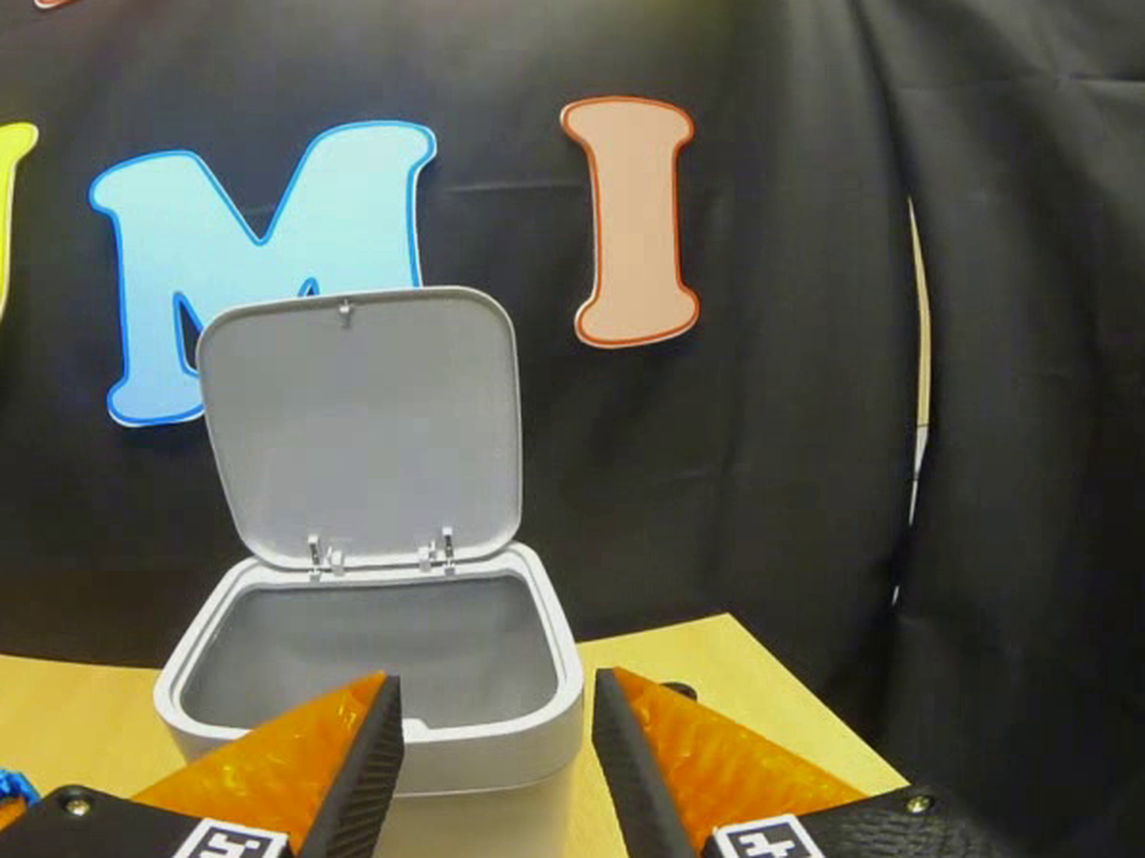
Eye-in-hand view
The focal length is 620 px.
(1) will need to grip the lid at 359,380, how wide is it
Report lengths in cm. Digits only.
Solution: 18.3
